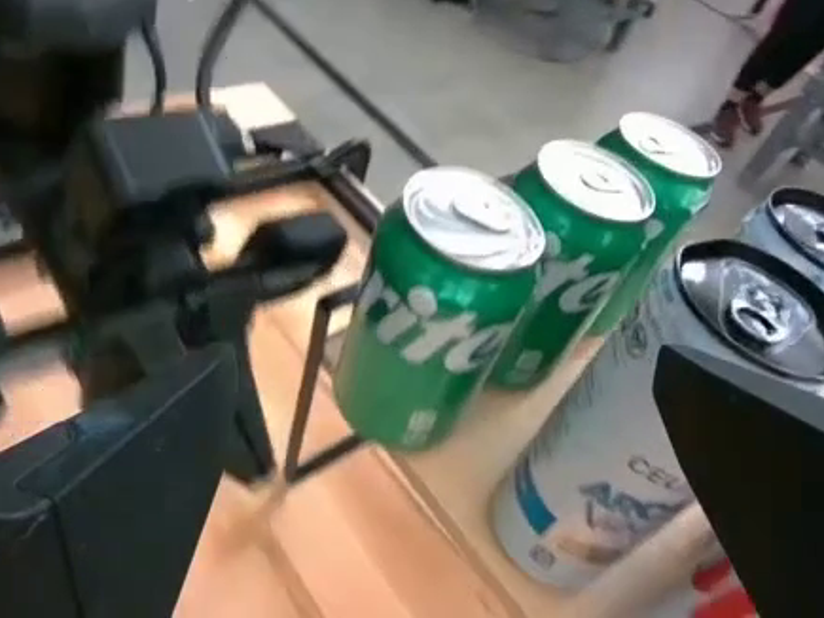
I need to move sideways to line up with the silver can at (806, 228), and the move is 13.1 cm right.
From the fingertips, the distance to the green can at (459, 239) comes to 11.0 cm.
